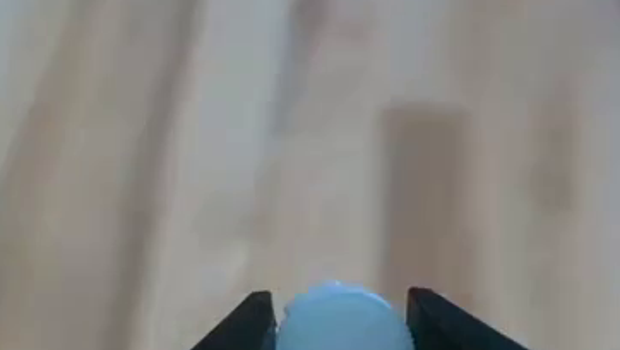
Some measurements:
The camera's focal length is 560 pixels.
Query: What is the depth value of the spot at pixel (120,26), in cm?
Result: 25.3 cm
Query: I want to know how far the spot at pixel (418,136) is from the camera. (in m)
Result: 0.250 m
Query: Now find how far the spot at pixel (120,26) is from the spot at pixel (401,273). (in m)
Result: 0.165 m
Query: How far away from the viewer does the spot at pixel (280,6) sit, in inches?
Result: 10.5 in
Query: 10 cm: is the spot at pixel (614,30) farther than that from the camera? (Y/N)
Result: Y
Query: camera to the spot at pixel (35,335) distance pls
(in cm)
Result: 19.7 cm
